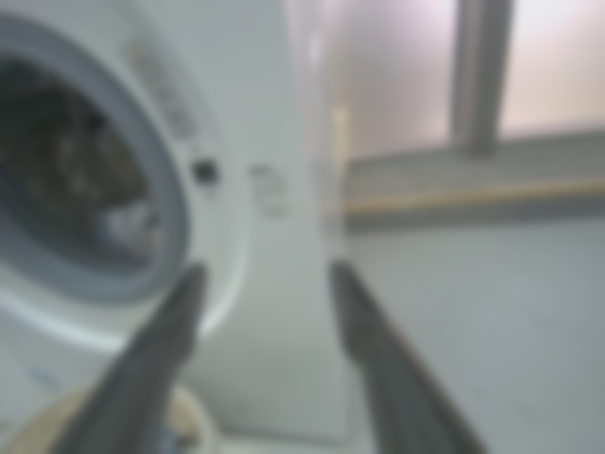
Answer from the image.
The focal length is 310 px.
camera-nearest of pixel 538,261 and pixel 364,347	pixel 364,347
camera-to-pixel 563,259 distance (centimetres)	83
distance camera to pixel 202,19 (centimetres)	20
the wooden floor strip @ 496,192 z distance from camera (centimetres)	92
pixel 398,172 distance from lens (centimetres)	111
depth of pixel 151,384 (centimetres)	6
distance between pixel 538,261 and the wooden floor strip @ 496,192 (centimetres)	21
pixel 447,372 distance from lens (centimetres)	61
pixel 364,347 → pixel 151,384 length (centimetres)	5
